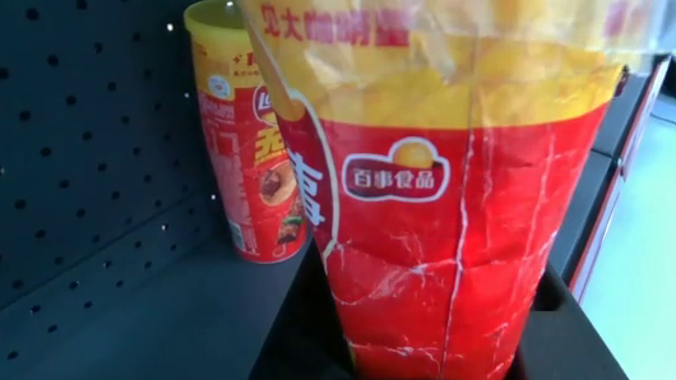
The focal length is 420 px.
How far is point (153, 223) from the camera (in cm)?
32.1
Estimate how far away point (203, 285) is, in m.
0.34
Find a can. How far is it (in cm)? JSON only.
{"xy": [241, 130], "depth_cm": 27.6}
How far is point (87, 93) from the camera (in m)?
0.25
